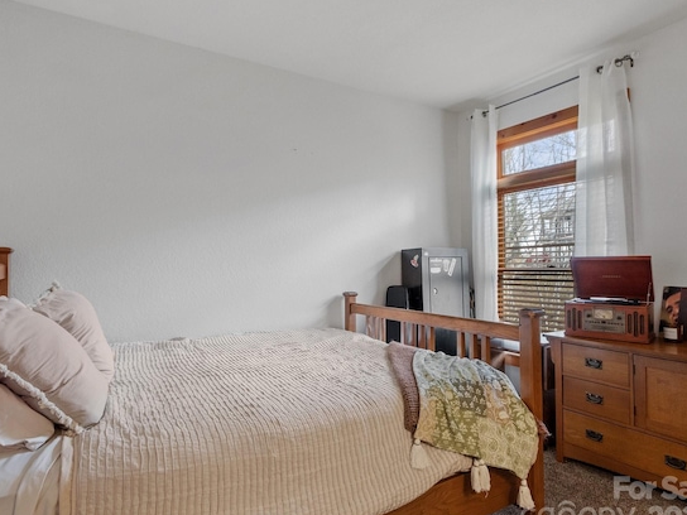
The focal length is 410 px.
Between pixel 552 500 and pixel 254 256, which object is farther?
pixel 254 256

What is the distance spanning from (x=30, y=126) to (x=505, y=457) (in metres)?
2.61

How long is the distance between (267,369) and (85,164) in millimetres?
1500

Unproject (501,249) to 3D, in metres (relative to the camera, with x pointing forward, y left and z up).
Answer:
(3.31, -1.27, 0.07)

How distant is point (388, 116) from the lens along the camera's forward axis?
3271 mm

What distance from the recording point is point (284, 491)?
3.64ft

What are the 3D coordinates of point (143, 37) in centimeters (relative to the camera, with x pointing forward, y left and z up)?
(233, 116, 127)

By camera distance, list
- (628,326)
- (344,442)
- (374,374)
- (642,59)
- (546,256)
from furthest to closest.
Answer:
1. (546,256)
2. (642,59)
3. (628,326)
4. (374,374)
5. (344,442)

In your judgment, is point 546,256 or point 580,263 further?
point 546,256

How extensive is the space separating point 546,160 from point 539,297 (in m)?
0.99

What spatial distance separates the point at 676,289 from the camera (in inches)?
86.8

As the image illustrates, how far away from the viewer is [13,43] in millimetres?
2022

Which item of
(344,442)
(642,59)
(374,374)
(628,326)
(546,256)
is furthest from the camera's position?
(546,256)

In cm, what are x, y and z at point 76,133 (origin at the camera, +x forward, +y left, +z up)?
(216, 142, 66)

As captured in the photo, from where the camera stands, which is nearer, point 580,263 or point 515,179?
point 580,263

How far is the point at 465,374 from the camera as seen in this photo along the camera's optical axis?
1540mm

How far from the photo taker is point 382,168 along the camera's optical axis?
128 inches

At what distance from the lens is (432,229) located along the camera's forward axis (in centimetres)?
354

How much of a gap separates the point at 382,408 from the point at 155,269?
1.62m

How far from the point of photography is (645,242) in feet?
7.91

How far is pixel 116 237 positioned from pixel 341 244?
4.77 ft

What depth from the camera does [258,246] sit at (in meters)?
2.68

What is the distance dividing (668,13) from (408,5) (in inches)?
55.3
